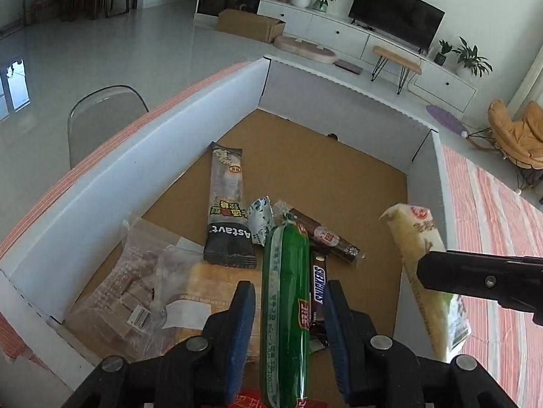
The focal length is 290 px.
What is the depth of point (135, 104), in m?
0.672
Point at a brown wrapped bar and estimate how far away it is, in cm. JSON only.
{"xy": [324, 235], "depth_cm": 31.4}
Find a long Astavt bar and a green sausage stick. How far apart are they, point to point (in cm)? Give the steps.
Long Astavt bar: at (227, 208), depth: about 26.2 cm
Green sausage stick: at (285, 315), depth: about 9.9 cm
Difference in the image plane: about 7.0 cm
Depth difference = 26.2 - 9.9 = 16.3 cm
Distance = sqrt(difference in the image plane^2 + depth difference^2) = sqrt(7.0^2 + 16.3^2) = 17.7 cm
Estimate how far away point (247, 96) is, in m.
0.416
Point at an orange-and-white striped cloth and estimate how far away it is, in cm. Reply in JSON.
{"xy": [512, 341], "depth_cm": 26.8}
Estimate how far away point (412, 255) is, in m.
0.142
